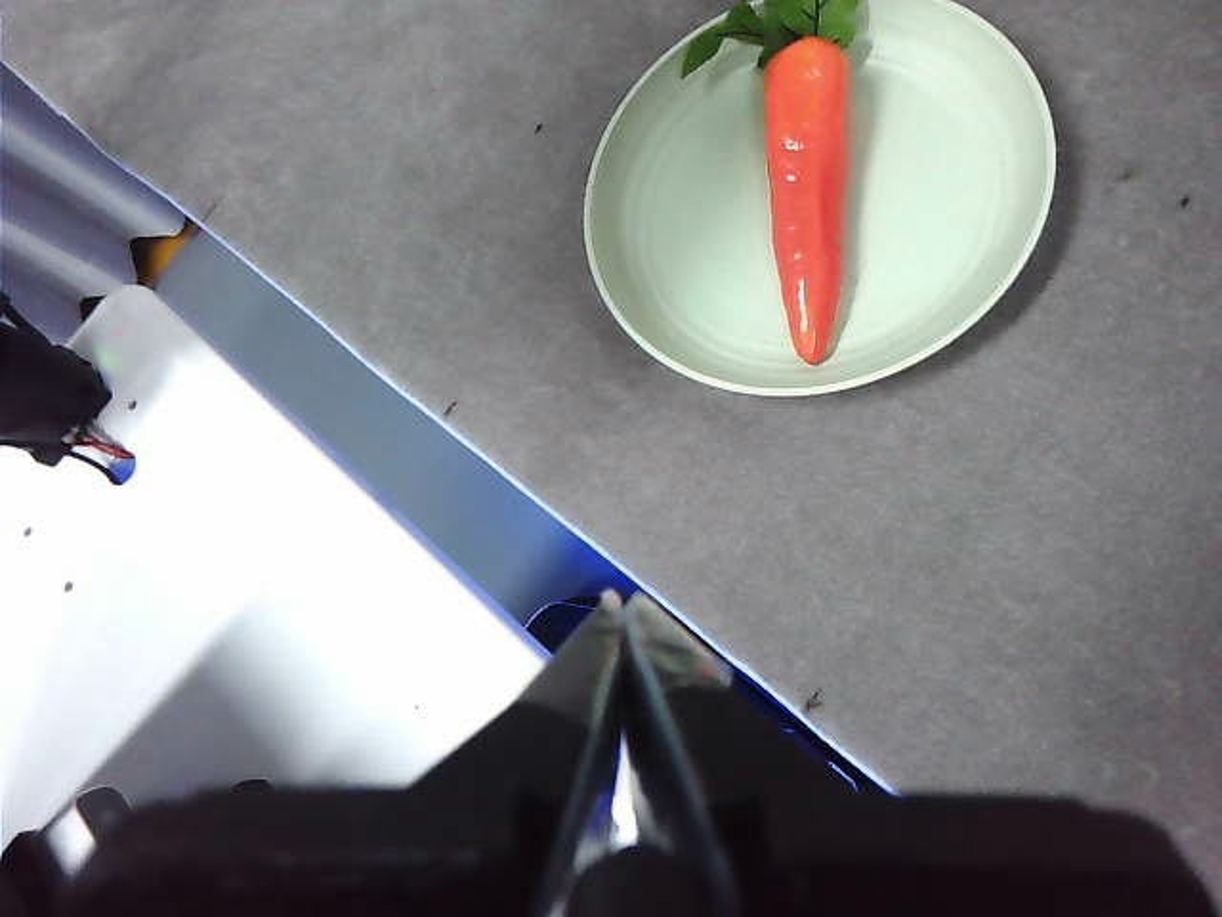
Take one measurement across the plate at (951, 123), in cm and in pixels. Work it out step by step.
Physical size ~ 19.9 cm
Edge pixels: (584, 234), (1055, 166)
Size in the image = sqrt((1055 - 584)**2 + (234 - 166)**2) = 476 px
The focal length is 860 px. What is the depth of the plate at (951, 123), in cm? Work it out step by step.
Distance from the camera = focal length * physical size / size in the image = 860 * 19.9 / 476 = 36.0 cm
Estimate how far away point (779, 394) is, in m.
0.357
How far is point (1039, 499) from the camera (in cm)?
33.0
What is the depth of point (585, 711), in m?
0.095
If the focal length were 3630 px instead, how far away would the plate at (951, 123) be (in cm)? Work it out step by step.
Distance from the camera = focal length * physical size / size in the image = 3630 * 19.9 / 476 = 151.8 cm
